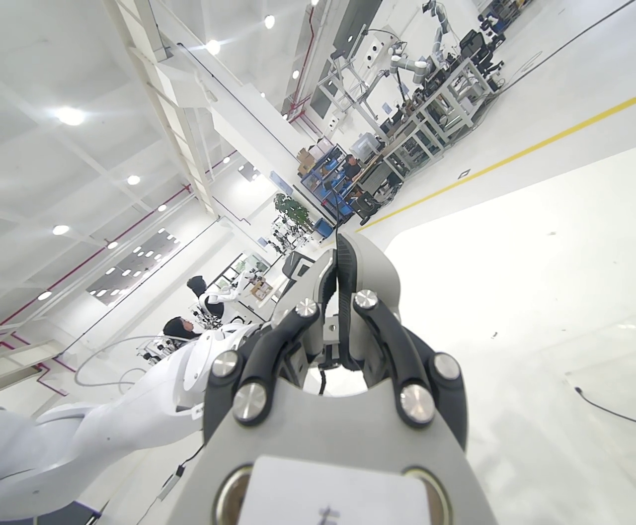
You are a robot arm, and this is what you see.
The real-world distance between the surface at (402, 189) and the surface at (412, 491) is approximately 14.2 feet.
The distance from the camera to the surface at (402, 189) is 13.3 feet.
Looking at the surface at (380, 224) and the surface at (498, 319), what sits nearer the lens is the surface at (498, 319).
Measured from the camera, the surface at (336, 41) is 17.3 feet away.
